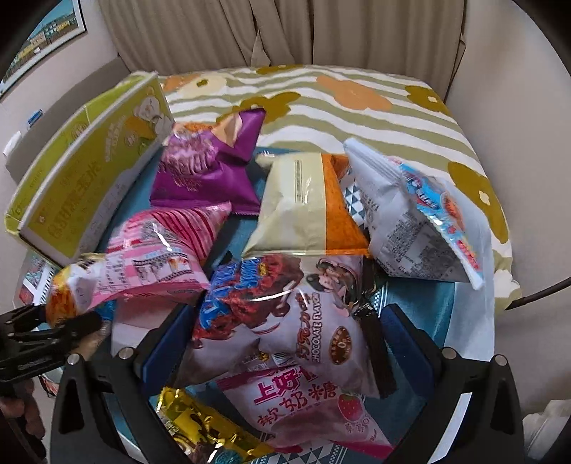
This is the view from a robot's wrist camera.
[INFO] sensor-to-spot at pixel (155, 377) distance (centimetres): 6
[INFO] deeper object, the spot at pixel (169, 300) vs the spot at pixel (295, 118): spot at pixel (295, 118)
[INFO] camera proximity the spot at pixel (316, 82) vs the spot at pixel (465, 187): spot at pixel (465, 187)
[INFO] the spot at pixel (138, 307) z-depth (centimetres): 16
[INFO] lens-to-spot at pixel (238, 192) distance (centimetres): 21
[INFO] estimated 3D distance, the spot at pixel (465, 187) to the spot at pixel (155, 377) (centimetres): 75
